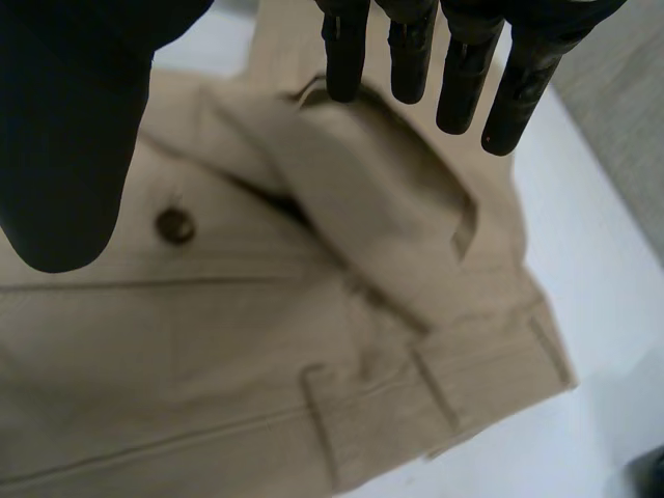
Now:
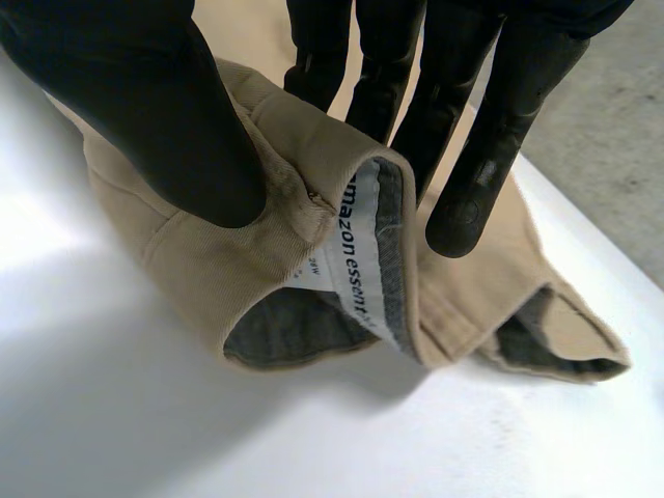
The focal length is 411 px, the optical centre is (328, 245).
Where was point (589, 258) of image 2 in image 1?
[597, 251]
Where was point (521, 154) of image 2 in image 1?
[578, 132]
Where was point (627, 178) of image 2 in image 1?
out of view
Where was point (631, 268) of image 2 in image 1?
[653, 269]
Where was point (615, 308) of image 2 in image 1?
[595, 302]
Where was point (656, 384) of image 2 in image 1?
[595, 372]
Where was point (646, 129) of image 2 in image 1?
out of view
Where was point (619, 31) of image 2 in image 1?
out of view
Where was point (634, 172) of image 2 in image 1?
out of view
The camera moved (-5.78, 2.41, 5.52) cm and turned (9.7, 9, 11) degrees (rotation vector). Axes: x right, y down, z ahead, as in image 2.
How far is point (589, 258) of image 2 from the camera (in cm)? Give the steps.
Same point in image 1: (597, 251)
Lens distortion: small
Without the rotation = (597, 251) rotated by (-9.7, -9, -11) degrees = (517, 276)
Shift in x = 517 - 589 = -72 px
Pixels from centre = 517 - 328 = 189 px
Depth = (focal length * move right - pixels from centre * move ahead) / shift = (411 * (-5.78) - 189 * 5.52) / (-72) = (-2375.58 - 1043.28) / (-72) = -3418.86 / (-72) = 47.5 cm
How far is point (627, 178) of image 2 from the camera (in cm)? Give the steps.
Same point in image 1: out of view, so can't triangulate
Estimated depth ≈ 60.2 cm
